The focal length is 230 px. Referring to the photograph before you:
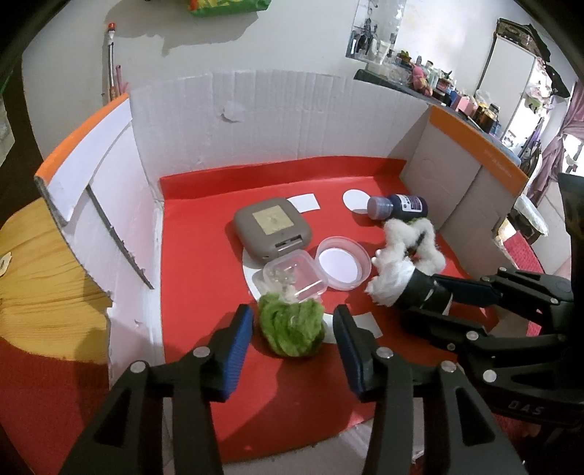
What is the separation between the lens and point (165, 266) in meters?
0.143

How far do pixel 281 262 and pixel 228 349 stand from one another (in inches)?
2.74

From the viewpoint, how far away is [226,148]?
0.162 metres

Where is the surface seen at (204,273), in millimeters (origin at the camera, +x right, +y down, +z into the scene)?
(-60, 14, 144)

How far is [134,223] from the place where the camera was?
0.118 meters

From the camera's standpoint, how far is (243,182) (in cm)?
18.9

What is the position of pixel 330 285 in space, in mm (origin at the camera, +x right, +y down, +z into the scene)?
(25, 21, 148)

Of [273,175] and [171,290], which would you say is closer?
[171,290]

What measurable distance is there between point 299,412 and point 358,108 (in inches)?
9.13

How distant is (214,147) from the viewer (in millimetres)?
157

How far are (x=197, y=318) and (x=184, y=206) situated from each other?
101 millimetres

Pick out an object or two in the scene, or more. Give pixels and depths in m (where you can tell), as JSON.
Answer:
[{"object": "grey square case", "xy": [272, 230], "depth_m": 0.150}, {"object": "clear square container", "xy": [294, 276]}, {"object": "green fuzzy ball", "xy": [292, 329], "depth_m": 0.107}, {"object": "white cardboard box", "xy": [277, 121], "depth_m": 0.158}, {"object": "round clear lid", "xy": [343, 263]}, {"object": "wooden table", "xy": [33, 278]}]

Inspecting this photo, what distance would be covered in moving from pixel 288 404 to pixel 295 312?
0.173ft

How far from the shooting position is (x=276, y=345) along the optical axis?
110mm

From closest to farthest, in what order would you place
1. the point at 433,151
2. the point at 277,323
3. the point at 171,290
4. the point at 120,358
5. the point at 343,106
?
1. the point at 120,358
2. the point at 277,323
3. the point at 171,290
4. the point at 343,106
5. the point at 433,151

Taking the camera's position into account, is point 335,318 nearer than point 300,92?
Yes

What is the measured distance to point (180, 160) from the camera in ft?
0.503

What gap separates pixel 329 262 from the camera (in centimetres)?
15.9
